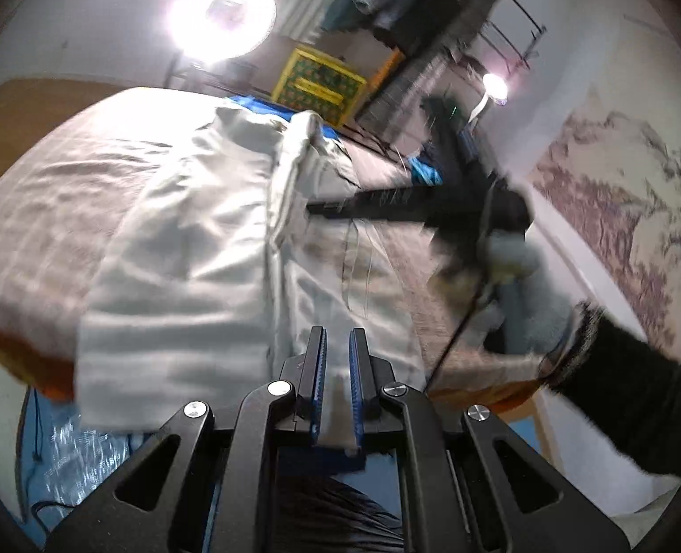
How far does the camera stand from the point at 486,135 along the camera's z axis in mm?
1512

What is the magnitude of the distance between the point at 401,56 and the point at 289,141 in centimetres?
94.2

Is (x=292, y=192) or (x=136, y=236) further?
(x=292, y=192)

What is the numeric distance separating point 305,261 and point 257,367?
0.363 ft

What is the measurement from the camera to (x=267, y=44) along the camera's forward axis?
0.822 meters

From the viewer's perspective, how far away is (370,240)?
1.057 feet

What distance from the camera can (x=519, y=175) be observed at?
126.5cm

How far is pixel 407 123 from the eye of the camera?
3.482ft

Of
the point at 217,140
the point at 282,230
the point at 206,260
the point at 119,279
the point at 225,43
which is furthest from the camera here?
the point at 225,43

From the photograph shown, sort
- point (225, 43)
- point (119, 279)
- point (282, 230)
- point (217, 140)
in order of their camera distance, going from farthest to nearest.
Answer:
point (225, 43) → point (217, 140) → point (282, 230) → point (119, 279)

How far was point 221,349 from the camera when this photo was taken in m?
0.153

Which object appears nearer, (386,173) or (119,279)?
(119,279)

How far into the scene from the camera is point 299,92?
94.1 centimetres

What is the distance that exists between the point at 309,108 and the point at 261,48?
1.238ft

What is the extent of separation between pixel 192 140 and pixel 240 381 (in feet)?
0.985

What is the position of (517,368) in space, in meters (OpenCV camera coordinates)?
(0.298, 0.159, 0.375)

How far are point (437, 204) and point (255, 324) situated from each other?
0.135 m

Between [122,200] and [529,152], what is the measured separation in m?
1.784

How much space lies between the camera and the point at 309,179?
1.070ft

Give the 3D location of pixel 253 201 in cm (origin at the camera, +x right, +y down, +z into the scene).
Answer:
(-9.3, -8.0, 27.3)

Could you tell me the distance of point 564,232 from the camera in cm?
97.9

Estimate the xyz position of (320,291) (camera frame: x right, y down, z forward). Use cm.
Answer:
(-1.6, 1.2, 22.1)

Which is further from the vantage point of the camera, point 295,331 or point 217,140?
point 217,140
